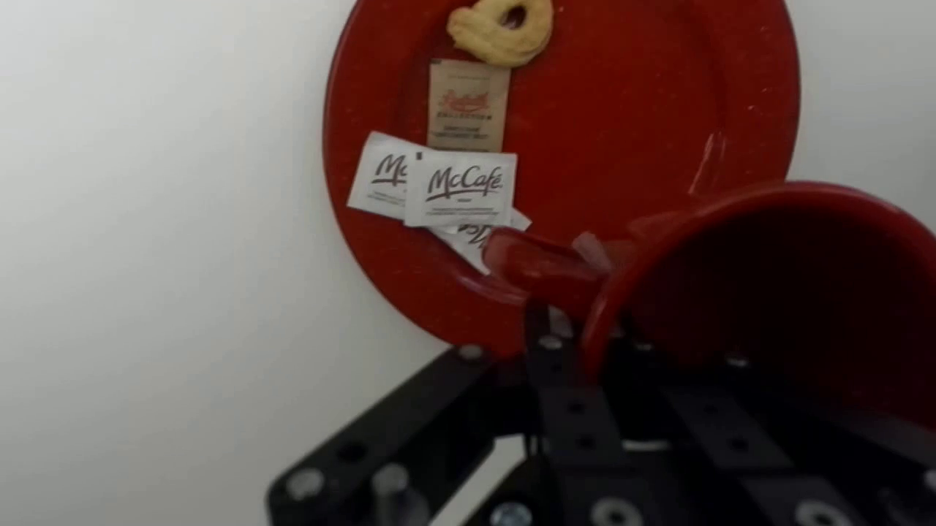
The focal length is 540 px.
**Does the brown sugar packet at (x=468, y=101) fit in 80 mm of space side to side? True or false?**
true

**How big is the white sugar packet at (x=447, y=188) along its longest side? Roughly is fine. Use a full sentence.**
The longest visible dimension of the white sugar packet at (x=447, y=188) is 62 mm.

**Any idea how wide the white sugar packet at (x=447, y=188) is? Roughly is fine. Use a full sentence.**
A grasp on the white sugar packet at (x=447, y=188) requires a jaw opening of about 42 mm.

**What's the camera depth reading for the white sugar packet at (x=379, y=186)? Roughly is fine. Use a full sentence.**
Looking through the camera, the white sugar packet at (x=379, y=186) is about 293 mm away.

